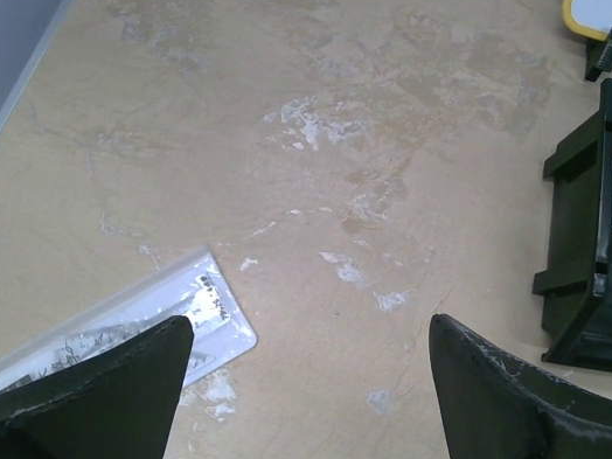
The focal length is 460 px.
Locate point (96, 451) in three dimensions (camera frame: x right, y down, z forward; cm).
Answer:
(-4.0, 4.3, 8.7)

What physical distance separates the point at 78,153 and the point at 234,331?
7.19 inches

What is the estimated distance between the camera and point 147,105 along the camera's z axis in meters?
0.37

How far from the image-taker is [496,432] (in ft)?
0.29

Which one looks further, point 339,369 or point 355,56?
point 355,56

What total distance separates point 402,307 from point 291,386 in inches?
3.77

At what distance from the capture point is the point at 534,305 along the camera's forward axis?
0.32 m

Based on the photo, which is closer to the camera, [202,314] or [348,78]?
[202,314]

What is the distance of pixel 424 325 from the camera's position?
31.9 centimetres

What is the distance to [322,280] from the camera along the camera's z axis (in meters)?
0.33

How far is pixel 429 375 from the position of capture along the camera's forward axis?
12.21 inches

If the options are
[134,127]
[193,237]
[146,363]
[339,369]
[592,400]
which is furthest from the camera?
[134,127]

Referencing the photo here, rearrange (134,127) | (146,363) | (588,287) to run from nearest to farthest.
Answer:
(146,363)
(588,287)
(134,127)

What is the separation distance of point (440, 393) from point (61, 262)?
30.2cm

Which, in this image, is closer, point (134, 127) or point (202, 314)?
point (202, 314)

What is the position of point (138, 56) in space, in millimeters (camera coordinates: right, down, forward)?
(-134, -139, 378)

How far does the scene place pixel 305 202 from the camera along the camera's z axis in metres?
0.34

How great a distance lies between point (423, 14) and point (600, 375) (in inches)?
12.37

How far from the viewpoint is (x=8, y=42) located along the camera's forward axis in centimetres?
38.1

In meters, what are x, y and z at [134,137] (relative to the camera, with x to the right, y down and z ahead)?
(-0.131, -0.071, 0.361)

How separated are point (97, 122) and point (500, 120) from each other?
0.32 meters

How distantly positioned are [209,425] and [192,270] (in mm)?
108

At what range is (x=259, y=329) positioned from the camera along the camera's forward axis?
32.2cm
